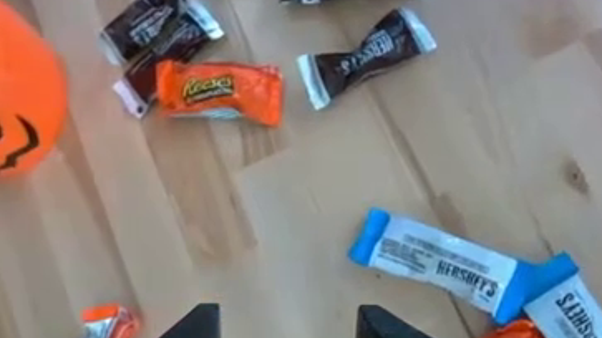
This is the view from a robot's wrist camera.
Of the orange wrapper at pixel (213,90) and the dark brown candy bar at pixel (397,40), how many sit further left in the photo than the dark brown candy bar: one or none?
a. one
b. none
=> a
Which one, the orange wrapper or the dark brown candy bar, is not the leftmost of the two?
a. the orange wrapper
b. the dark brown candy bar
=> b
